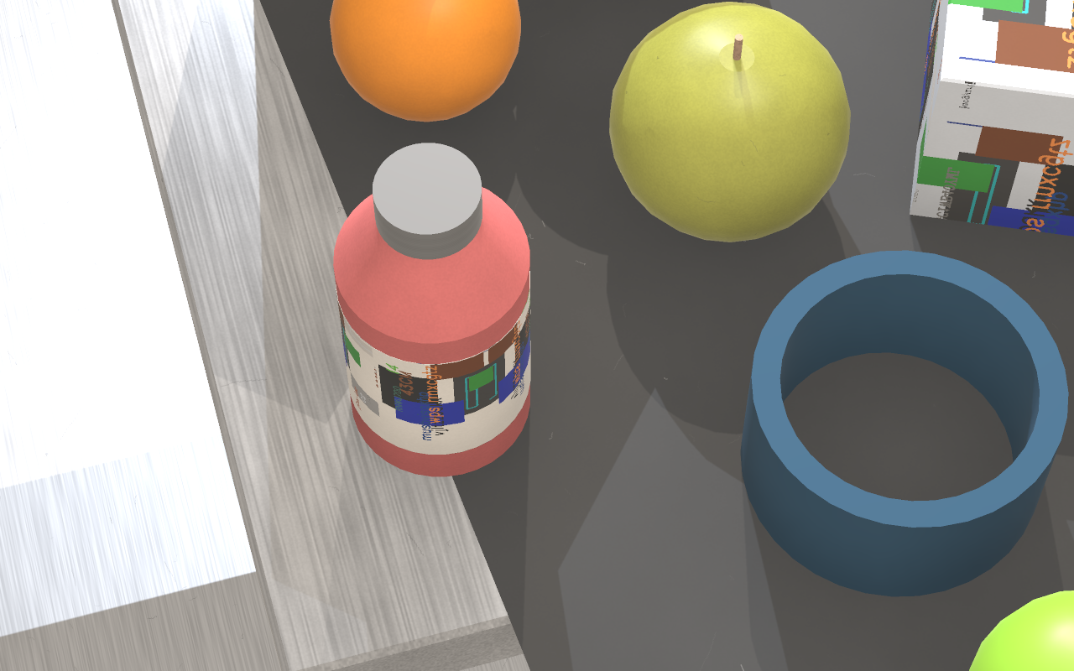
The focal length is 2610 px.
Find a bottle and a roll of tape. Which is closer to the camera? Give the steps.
Bottle: at (435, 314), depth ≈ 72.9 cm
Roll of tape: at (939, 331), depth ≈ 80.9 cm
Depths: 72.9 < 80.9
Closer to the camera: bottle
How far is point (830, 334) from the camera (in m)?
0.807
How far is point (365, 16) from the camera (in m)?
0.830
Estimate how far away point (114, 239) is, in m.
1.735
